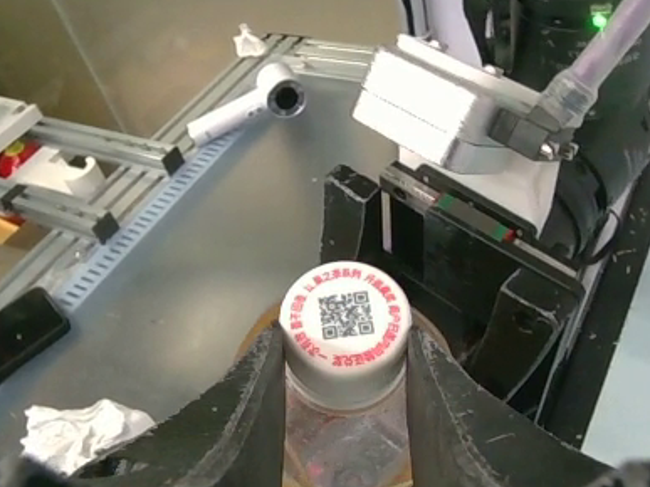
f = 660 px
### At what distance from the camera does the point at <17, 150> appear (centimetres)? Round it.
About 93 centimetres.

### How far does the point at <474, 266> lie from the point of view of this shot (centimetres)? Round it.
About 23 centimetres.

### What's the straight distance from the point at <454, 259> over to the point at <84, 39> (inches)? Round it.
I get 62 inches.

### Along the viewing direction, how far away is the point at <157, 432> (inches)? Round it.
The point at <157, 432> sits about 3 inches away.

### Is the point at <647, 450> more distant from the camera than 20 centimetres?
yes

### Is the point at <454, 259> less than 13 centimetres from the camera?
no

